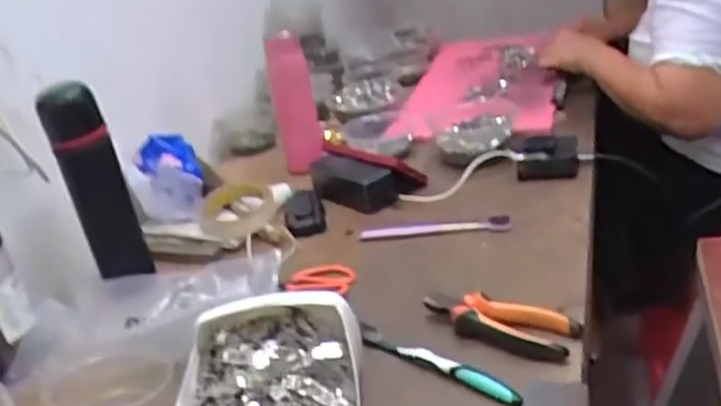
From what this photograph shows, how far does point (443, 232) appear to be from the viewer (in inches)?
34.78

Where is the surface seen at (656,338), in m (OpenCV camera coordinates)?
(0.619, 0.283, 1.518)

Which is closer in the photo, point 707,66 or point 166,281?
point 166,281

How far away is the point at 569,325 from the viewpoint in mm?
652

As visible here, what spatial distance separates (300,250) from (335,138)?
0.354 metres

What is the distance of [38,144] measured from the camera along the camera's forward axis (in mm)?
804

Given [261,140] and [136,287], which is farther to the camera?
[261,140]

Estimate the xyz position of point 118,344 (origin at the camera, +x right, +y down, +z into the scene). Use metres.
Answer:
(-0.229, 0.134, 0.686)

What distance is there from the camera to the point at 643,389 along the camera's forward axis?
157.1 cm

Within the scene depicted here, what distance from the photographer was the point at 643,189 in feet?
3.498

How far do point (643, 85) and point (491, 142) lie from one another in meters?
0.384

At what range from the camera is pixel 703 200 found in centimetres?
110.4

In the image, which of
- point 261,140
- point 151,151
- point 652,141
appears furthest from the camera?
point 261,140

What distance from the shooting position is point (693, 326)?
85.7cm

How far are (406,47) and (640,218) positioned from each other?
0.712 m

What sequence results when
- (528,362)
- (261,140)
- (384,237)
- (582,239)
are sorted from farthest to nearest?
(261,140) → (384,237) → (582,239) → (528,362)

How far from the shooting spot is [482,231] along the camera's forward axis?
2.802ft

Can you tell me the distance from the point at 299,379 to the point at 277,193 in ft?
1.643

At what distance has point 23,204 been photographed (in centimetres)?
81.4

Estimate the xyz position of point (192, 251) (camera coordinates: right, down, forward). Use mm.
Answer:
(-223, 65, 963)

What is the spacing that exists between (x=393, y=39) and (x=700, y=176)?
694 mm

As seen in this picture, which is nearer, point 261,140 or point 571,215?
point 571,215

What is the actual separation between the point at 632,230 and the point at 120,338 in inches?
30.39
